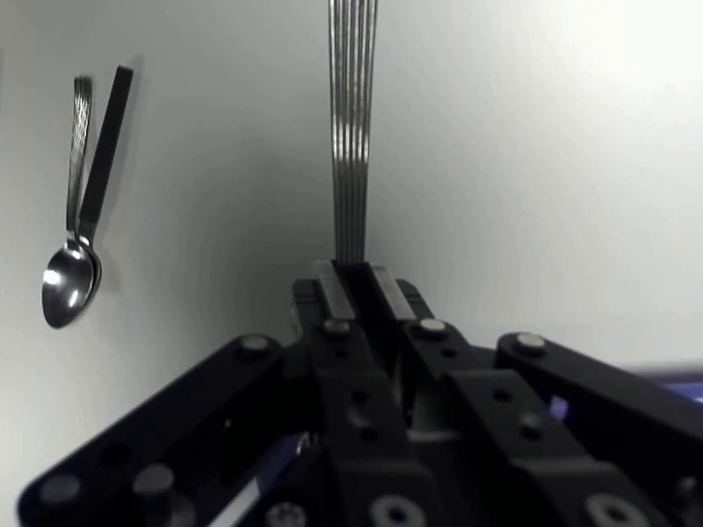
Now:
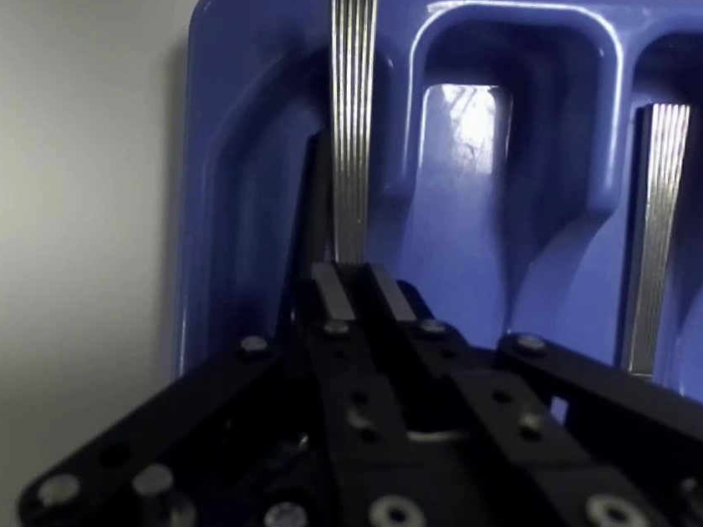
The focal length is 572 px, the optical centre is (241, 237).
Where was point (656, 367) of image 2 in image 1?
out of view
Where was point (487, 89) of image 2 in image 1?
hidden
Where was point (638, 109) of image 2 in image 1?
hidden
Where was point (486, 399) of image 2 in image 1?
on the gripper
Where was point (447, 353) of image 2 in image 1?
on the gripper
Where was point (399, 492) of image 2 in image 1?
on the gripper
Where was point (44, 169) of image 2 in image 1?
hidden
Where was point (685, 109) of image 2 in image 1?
hidden
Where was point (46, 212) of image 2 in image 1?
hidden
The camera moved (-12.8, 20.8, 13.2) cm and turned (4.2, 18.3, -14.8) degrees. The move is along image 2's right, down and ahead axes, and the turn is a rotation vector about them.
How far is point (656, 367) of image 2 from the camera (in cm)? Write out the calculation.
Match in image 1: out of view, so can't triangulate
Depth ≈ 23.4 cm
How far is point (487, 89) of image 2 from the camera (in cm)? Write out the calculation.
Match in image 1: hidden, so can't triangulate
Depth ≈ 23.1 cm
